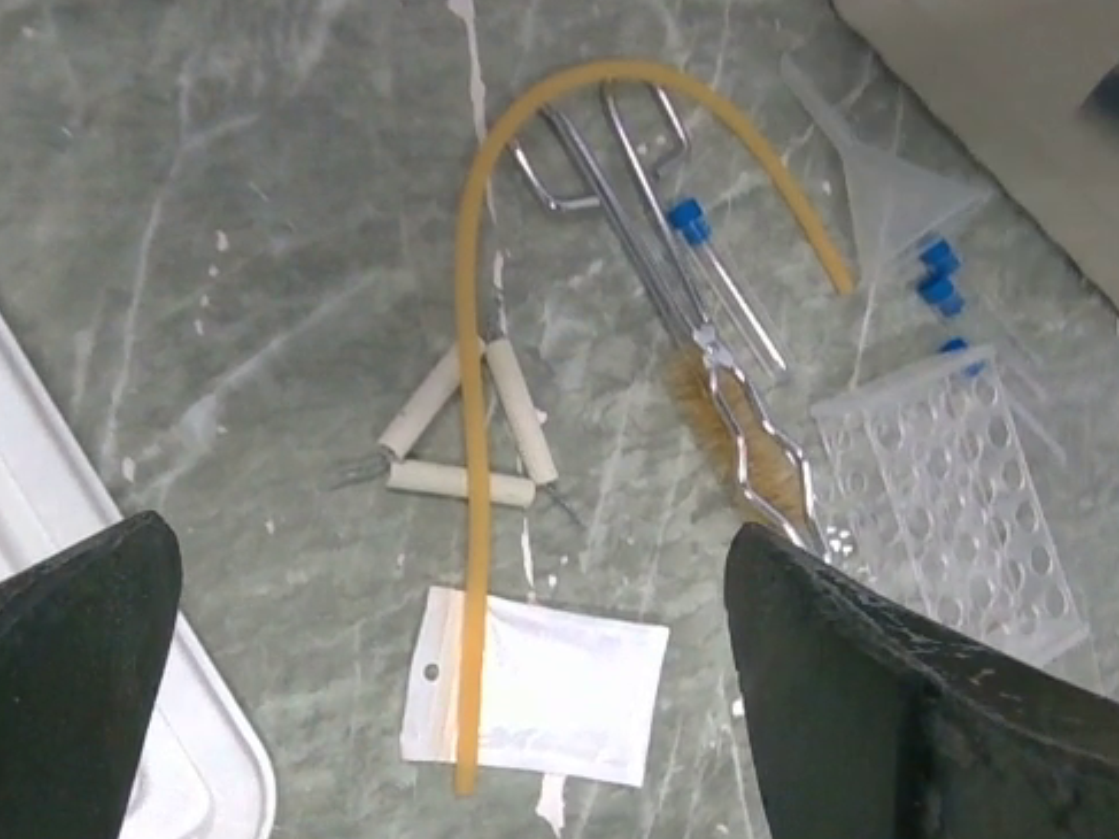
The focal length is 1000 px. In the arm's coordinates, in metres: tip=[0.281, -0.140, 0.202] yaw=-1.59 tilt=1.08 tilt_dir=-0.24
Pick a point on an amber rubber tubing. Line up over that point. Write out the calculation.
Amber rubber tubing: at (603, 70)
Spot straight below the gripper: (246, 553)
Offset right in the image ≈ 0.125 m
Offset up in the image ≈ 0.189 m
Image right, in the arm's axes = (cos(yaw), sin(yaw)) = (cos(-1.59), sin(-1.59)) = (-0.019, -1.000)
Image up, in the arm's axes = (-sin(yaw), cos(yaw)) = (1.000, -0.019)
Move = offset right · image right + offset up · image up = 0.125 · (-0.019, -1.000) + 0.189 · (1.000, -0.019) = (0.187, -0.129) m
Target = tip + move = (0.281, -0.140) + (0.187, -0.129) = (0.468, -0.269) m
Length of the move = √(0.187² + (-0.129)²) = 0.227 m
Already lined up (within 0.02 m)? 0.227 ≥ 0.02, so no
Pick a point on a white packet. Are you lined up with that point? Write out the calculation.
White packet: at (568, 660)
Spot straight below the gripper: (246, 553)
Offset right in the image ≈ 0.117 m
Offset up in the image ≈ -0.037 m
Image right, in the arm's axes = (cos(yaw), sin(yaw)) = (cos(-1.59), sin(-1.59)) = (-0.019, -1.000)
Image up, in the arm's axes = (-sin(yaw), cos(yaw)) = (1.000, -0.019)
Move = offset right · image right + offset up · image up = 0.117 · (-0.019, -1.000) + (-0.037) · (1.000, -0.019) = (-0.039, -0.116) m
Target = tip + move = (0.281, -0.140) + (-0.039, -0.116) = (0.242, -0.256) m
Length of the move = √((-0.039)² + (-0.116)²) = 0.122 m
Lined up (within 0.02 m)? 0.122 ≥ 0.02, so no
